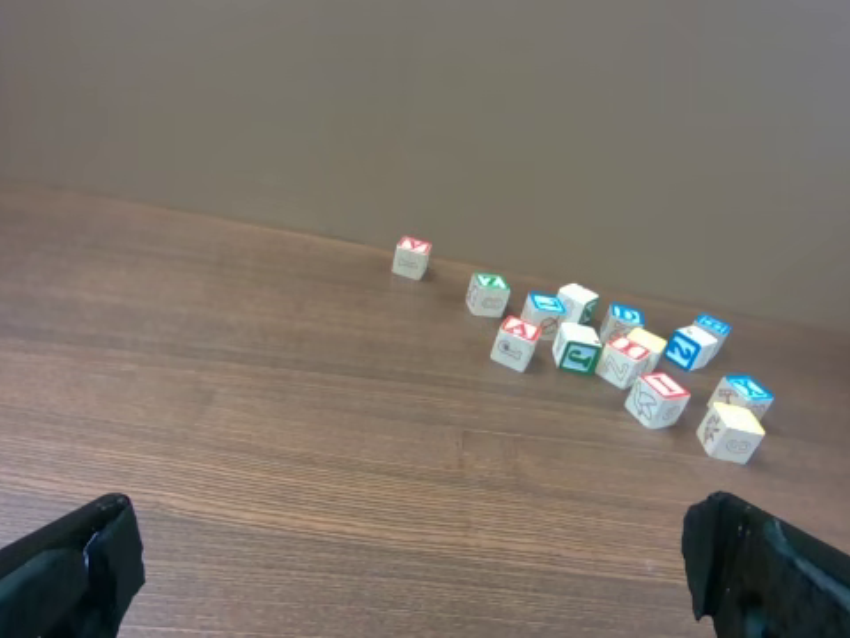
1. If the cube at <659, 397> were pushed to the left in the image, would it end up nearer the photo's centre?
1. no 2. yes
2
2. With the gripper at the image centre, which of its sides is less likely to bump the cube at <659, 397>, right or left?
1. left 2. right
1
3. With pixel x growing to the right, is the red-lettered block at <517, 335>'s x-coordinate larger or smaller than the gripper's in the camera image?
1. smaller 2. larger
2
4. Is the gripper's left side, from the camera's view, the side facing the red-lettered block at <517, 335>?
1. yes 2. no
2
